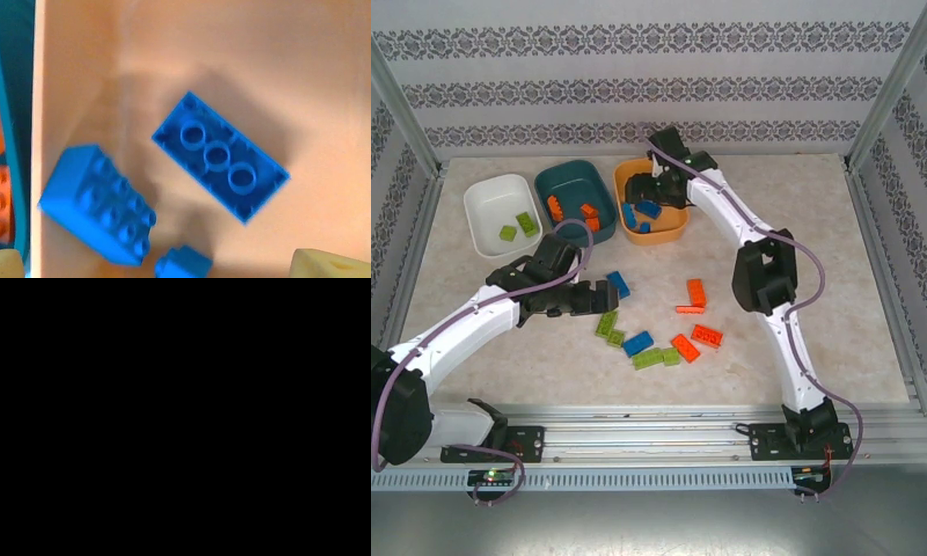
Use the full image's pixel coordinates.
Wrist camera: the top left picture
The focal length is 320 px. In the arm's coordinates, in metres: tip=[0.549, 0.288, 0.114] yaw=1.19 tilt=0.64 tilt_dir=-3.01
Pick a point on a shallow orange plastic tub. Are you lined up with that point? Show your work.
Shallow orange plastic tub: pixel (81, 43)
Going straight down, the gripper lands at: (211, 222)
Gap right in the image: about -0.059 m
Gap up in the image: about 0.095 m
Image right, in the arm's axes = (cos(yaw), sin(yaw)) = (cos(1.19), sin(1.19)) = (0.372, 0.928)
Image up, in the arm's axes = (-sin(yaw), cos(yaw)) = (-0.928, 0.372)
Move = gap right * image right + gap up * image up = -0.059 * (0.372, 0.928) + 0.095 * (-0.928, 0.372) = (-0.110, -0.019) m
New position = tip + move = (0.549, 0.288) + (-0.110, -0.019) = (0.439, 0.269) m
Distance to move = sqrt((-0.110)^2 + (-0.019)^2) = 0.112 m
Lined up (within 0.02 m)? 0.112 >= 0.02, so no
